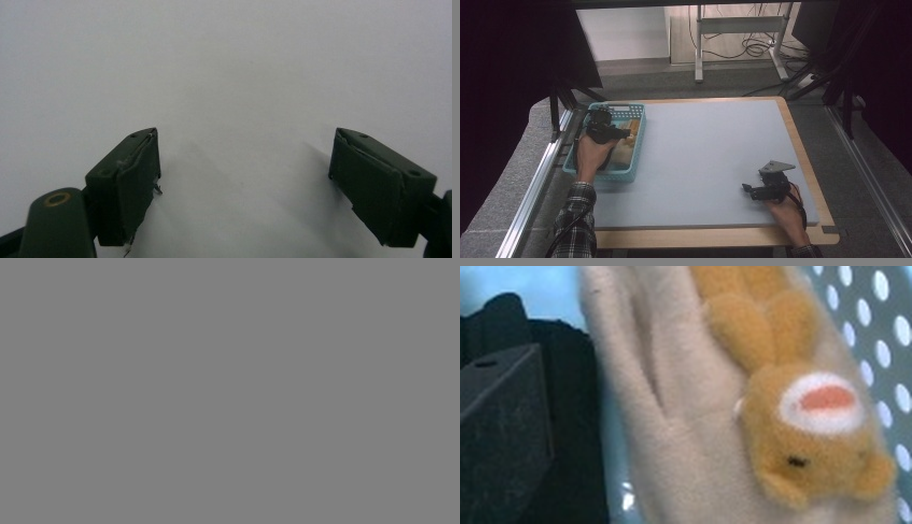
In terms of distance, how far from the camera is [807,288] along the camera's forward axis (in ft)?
0.64

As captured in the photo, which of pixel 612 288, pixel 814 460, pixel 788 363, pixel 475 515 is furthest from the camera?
pixel 612 288

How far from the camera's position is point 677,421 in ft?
0.54

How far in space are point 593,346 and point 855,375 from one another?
97 millimetres

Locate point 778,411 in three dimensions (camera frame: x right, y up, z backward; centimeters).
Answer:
(2.5, -0.5, -14.1)

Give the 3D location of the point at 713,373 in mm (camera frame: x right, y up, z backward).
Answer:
(9, 7, -163)

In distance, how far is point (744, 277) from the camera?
0.19 meters

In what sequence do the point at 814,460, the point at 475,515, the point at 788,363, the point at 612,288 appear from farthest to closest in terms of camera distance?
the point at 612,288 → the point at 788,363 → the point at 814,460 → the point at 475,515

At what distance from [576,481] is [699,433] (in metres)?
0.05

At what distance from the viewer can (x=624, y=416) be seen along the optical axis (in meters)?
0.18

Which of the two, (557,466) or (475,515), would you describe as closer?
(475,515)

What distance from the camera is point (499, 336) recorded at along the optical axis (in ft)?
0.64

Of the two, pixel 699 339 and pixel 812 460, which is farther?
pixel 699 339

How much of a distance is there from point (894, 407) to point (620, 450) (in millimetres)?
100

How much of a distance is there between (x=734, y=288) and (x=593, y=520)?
93mm

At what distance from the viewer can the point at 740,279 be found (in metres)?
0.18

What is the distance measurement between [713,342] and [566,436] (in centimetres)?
6.4

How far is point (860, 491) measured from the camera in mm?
145

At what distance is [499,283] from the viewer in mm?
228

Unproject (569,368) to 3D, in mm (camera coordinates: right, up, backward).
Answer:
(-43, 10, -197)

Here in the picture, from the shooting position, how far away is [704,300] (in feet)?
0.58

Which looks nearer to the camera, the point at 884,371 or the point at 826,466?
the point at 826,466

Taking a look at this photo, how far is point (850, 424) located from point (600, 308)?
0.09 m
